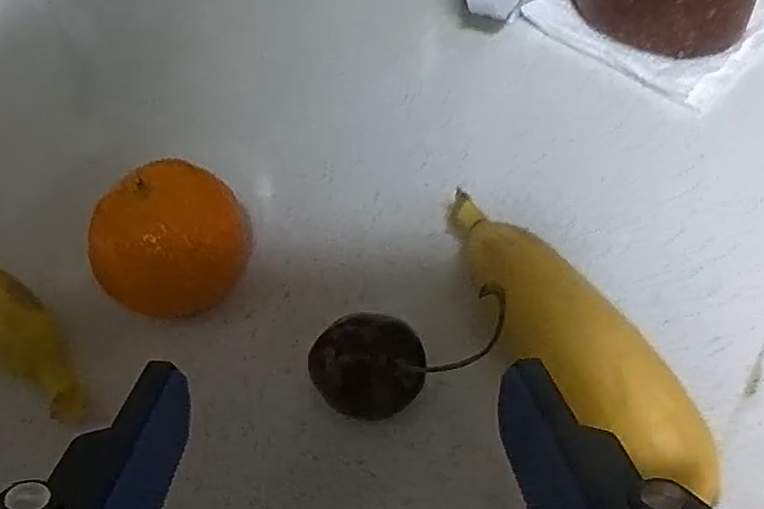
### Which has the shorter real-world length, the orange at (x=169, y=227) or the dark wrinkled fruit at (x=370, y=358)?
dark wrinkled fruit

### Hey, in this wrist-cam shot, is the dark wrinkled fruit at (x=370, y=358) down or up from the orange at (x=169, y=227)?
down

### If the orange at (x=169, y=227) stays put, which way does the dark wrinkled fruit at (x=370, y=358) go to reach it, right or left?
left

